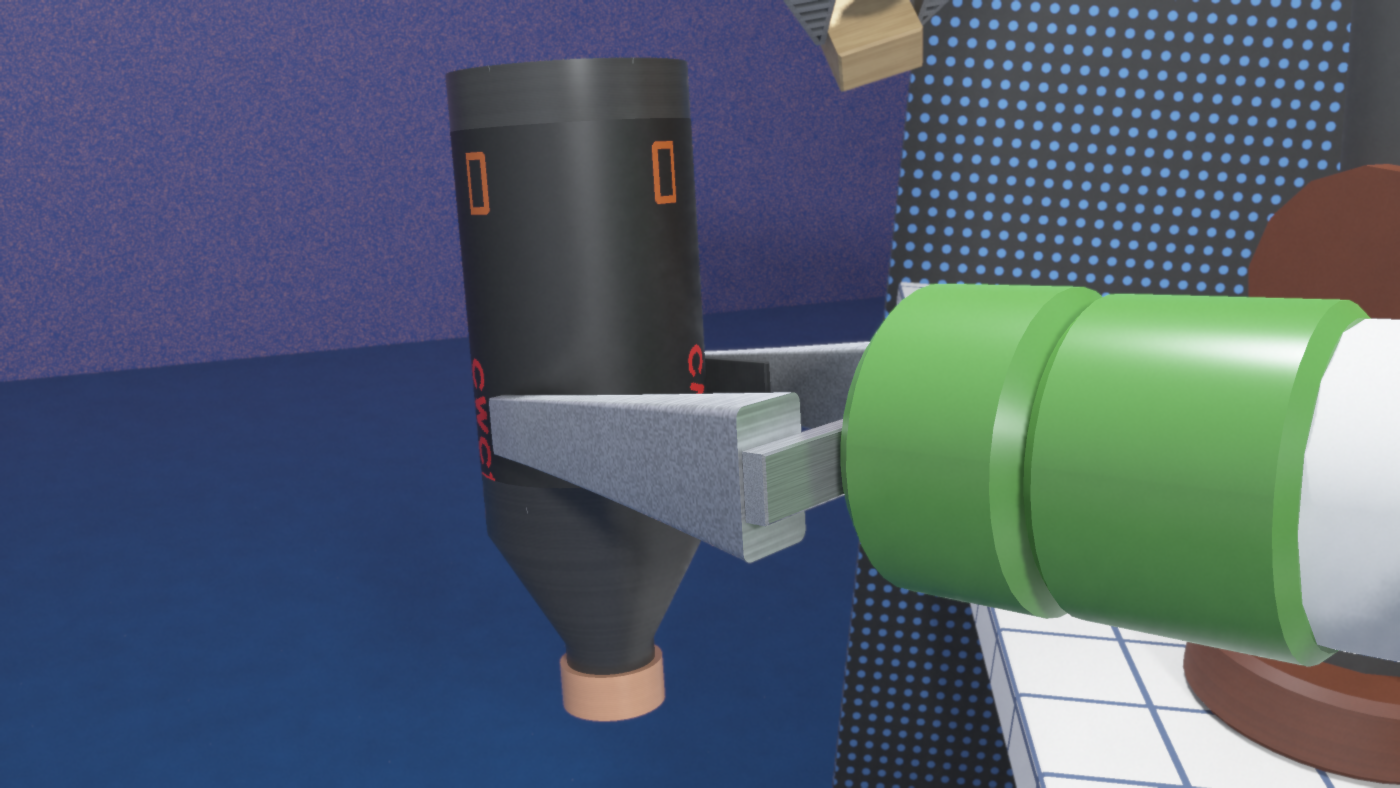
- For this image, determine the depth of the bottle at pixel (581, 322).
- About 0.326 m
- Find the depth of the block at pixel (872, 41).
- About 0.715 m
- i need the depth for point (679, 618)
- About 1.963 m
- From the block at pixel (872, 41), how far is the bottle at pixel (581, 322)?
- About 0.447 m
- Point (535, 665) further away than point (1385, 254)? Write 1 for yes and 0 for no.
- 1
